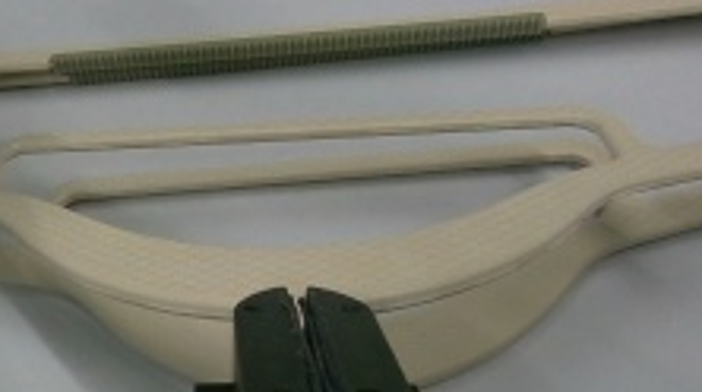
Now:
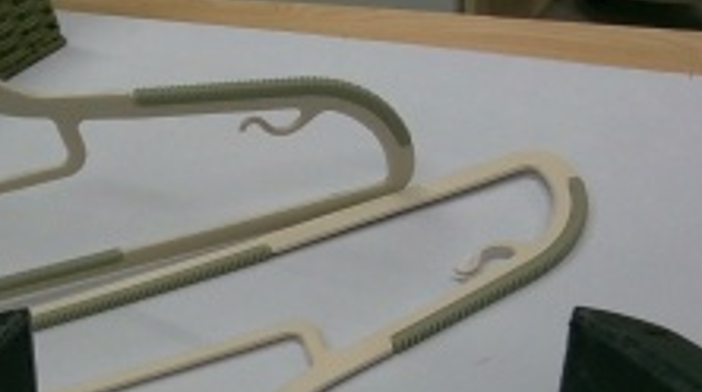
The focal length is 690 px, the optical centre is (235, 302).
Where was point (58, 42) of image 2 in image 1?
out of view
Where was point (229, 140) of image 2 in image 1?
out of view
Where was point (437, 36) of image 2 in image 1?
out of view
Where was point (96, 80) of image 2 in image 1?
out of view
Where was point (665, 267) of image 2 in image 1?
out of view
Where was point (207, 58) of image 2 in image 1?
out of view
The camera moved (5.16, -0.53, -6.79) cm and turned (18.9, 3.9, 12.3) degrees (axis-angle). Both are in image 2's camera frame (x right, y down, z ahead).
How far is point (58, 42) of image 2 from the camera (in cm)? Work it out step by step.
Same point in image 1: out of view, so can't triangulate
Estimated depth ≈ 53.9 cm
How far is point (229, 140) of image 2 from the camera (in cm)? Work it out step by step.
Same point in image 1: out of view, so can't triangulate
Estimated depth ≈ 38.0 cm
